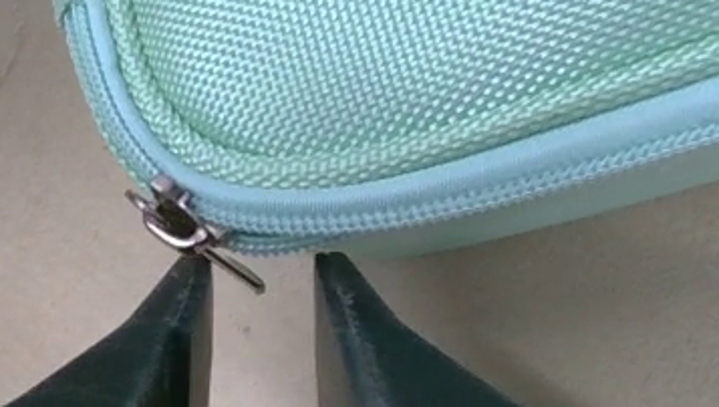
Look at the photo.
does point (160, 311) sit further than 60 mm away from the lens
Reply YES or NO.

YES

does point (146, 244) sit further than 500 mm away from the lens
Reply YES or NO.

NO

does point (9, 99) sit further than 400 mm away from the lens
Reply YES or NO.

NO

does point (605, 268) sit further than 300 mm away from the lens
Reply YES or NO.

NO

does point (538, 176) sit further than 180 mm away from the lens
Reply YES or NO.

NO

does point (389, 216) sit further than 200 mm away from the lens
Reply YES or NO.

NO

